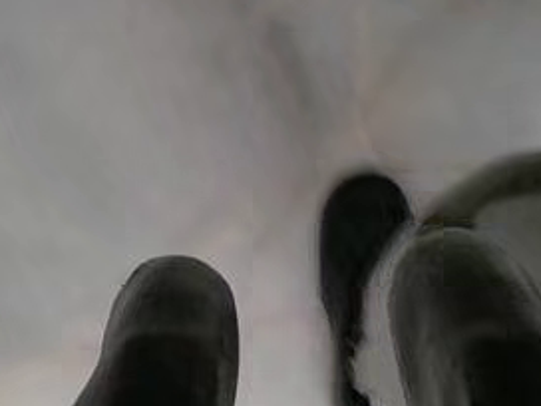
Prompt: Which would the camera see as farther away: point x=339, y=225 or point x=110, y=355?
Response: point x=339, y=225

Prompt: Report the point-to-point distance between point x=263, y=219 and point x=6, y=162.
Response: 19.7cm

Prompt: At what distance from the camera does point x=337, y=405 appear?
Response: 61.2cm

